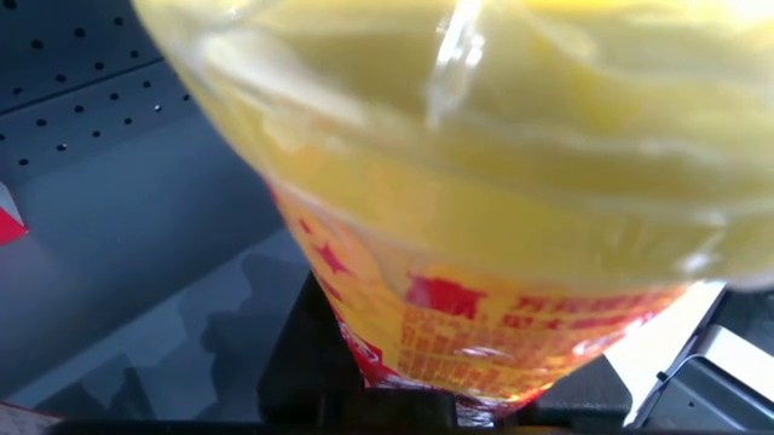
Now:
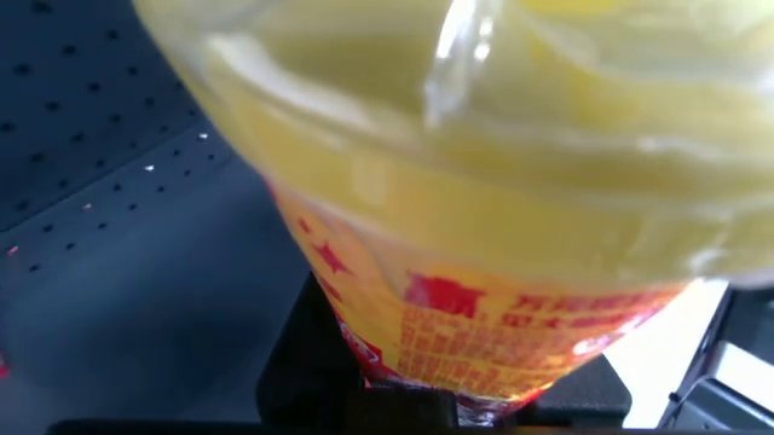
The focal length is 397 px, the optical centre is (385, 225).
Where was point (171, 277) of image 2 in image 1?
[186, 173]
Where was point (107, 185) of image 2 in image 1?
[138, 80]
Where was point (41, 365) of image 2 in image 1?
[58, 229]
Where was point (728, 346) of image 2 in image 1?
[721, 329]
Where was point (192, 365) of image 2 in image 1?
[196, 248]
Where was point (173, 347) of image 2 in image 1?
[180, 231]
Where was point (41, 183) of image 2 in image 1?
[81, 60]
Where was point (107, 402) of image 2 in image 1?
[113, 267]
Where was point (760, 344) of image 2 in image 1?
[754, 333]
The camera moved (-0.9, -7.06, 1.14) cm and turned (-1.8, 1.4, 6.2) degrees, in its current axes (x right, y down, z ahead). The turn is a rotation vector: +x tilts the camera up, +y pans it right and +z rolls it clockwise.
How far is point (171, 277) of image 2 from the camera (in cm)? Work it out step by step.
In image 1: (186, 173)
Lens distortion: small
Without the rotation = (186, 173) rotated by (1.8, -1.4, -6.2) degrees = (168, 182)
Disparity in y = 182 − 277 = -95 px
Pixels from centre = 182 − 225 = -43 px
Depth = (focal length × move down − pixels from centre × move ahead) ÷ disparity = (397 × (-7.06) − (-43) × 1.14) ÷ (-95) = (-2802.82 − (-49.02)) ÷ (-95) = -2753.8 ÷ (-95) = 29.0 cm
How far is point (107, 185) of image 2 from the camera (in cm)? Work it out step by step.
In image 1: (138, 80)
Lens distortion: small
Without the rotation = (138, 80) rotated by (1.8, -1.4, -6.2) degrees = (106, 92)
Disparity in y = 92 − 185 = -93 px
Pixels from centre = 92 − 225 = -133 px
Depth = (focal length × move down − pixels from centre × move ahead) ÷ disparity = (397 × (-7.06) − (-133) × 1.14) ÷ (-93) = (-2802.82 − (-151.62)) ÷ (-93) = -2651.2 ÷ (-93) = 28.5 cm
